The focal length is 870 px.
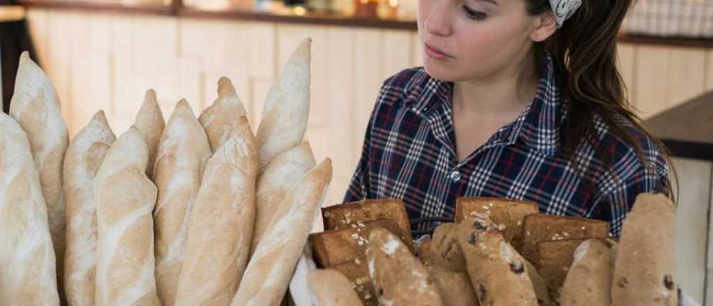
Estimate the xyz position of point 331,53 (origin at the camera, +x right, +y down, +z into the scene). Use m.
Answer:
(-0.11, -0.43, 3.72)

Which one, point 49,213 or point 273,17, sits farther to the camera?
point 273,17

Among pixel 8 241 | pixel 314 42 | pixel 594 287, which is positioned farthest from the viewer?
pixel 314 42

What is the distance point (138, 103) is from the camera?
13.6 ft

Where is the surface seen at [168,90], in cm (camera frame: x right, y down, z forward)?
(-88, -29, 405)

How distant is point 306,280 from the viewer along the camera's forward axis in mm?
695

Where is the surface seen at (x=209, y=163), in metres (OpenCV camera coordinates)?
(-0.14, 0.01, 0.84)

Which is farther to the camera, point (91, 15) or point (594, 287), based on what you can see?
point (91, 15)

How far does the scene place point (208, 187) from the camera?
32.2 inches

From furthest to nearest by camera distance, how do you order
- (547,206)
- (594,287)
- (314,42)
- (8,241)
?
(314,42), (547,206), (8,241), (594,287)

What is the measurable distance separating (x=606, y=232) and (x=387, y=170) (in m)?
0.75

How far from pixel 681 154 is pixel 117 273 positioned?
4.97 ft

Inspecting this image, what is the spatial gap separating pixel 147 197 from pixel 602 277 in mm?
418

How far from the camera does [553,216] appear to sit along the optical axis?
85cm

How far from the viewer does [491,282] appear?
2.14ft

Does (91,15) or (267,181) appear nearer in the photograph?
(267,181)

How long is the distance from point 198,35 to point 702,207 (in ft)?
8.38

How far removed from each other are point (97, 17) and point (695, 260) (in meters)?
3.02

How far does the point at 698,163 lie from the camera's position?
1.97m

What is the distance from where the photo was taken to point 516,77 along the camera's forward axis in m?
1.43

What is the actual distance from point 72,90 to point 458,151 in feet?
10.6

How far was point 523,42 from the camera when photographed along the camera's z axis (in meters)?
1.34

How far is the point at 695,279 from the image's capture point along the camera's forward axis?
2068mm
